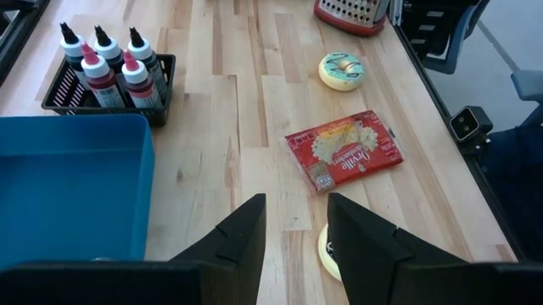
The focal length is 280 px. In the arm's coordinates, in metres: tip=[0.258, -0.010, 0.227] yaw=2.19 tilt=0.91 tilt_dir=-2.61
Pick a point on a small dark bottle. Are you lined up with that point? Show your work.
Small dark bottle: at (144, 54)
Going straight down, the gripper lands at: (260, 282)
Error right in the picture: about -0.165 m
Error up in the picture: about 0.261 m
Picture right, in the arm's axes = (cos(yaw), sin(yaw)) = (cos(2.19), sin(2.19)) = (-0.580, 0.814)
Picture up, in the arm's axes = (-sin(yaw), cos(yaw)) = (-0.814, -0.580)
Move = error right * picture right + error up * picture up = -0.165 * (-0.580, 0.814) + 0.261 * (-0.814, -0.580) = (-0.117, -0.286) m
New position = tip + move = (0.258, -0.010) + (-0.117, -0.286) = (0.141, -0.296) m
Length of the move = sqrt((-0.117)^2 + (-0.286)^2) = 0.309 m
Lined up (within 0.02 m)? 0.309 >= 0.02, so no
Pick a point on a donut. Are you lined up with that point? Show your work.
Donut: at (340, 66)
Going straight down, the gripper lands at: (260, 282)
Error right in the picture: about 0.134 m
Error up in the picture: about 0.354 m
Picture right, in the arm's axes = (cos(yaw), sin(yaw)) = (cos(2.19), sin(2.19)) = (-0.580, 0.814)
Picture up, in the arm's axes = (-sin(yaw), cos(yaw)) = (-0.814, -0.580)
Move = error right * picture right + error up * picture up = 0.134 * (-0.580, 0.814) + 0.354 * (-0.814, -0.580) = (-0.366, -0.096) m
New position = tip + move = (0.258, -0.010) + (-0.366, -0.096) = (-0.108, -0.106) m
Length of the move = sqrt((-0.366)^2 + (-0.096)^2) = 0.378 m
Lined up (within 0.02 m)? 0.378 >= 0.02, so no
